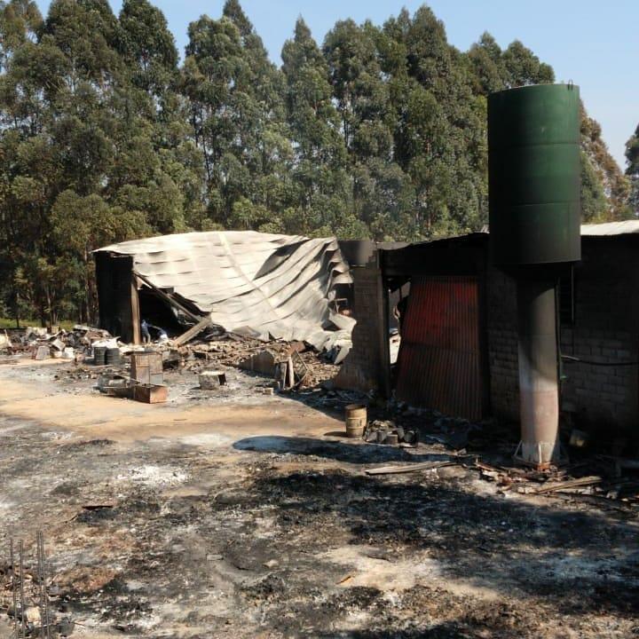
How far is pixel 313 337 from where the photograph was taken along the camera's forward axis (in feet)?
74.2

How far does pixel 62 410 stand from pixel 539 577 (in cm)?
1225

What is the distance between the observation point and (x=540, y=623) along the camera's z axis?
19.7ft

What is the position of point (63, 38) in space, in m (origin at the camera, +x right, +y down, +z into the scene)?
(-13.33, -14.63, 38.56)

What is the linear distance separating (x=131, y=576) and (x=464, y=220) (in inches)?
1720

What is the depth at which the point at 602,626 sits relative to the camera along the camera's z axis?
5930 millimetres

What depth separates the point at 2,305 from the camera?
3681 centimetres

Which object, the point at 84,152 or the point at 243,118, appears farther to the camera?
the point at 243,118

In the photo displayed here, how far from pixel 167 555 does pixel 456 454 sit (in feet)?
16.1

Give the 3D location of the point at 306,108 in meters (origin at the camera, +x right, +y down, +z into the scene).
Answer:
(-0.79, -12.93, 45.44)

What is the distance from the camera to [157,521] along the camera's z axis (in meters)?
8.88

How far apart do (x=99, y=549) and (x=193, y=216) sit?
3444cm

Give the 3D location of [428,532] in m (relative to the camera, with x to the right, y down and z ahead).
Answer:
(1.20, 2.34, 8.15)

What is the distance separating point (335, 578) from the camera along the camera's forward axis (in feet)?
23.2

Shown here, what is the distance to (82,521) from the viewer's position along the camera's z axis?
8.98m

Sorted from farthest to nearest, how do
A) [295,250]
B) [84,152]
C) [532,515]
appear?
[84,152], [295,250], [532,515]

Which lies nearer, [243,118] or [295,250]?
[295,250]

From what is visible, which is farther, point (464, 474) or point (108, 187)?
point (108, 187)

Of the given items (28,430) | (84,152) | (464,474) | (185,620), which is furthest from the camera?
(84,152)

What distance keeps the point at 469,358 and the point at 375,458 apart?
2.84 metres

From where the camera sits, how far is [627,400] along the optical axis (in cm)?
1015

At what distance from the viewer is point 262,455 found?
11742mm

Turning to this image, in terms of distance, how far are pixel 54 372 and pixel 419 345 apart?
12.6 metres
